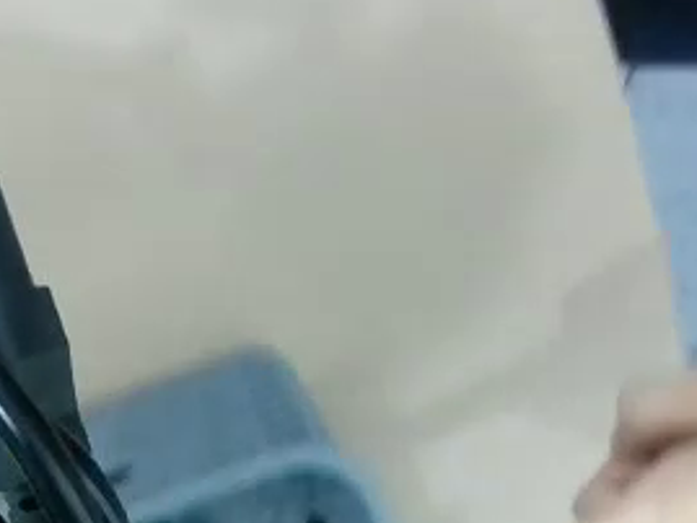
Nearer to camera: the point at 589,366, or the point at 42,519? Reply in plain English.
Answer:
The point at 42,519, I think.
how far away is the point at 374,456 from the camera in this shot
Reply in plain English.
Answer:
Close to 16 in.
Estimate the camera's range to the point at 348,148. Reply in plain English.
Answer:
It's 15 in away.
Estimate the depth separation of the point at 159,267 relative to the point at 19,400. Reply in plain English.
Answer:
It's 10 in farther away.
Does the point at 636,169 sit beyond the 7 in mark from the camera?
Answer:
yes
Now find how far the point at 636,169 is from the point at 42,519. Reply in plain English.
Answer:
Looks like 13 in.
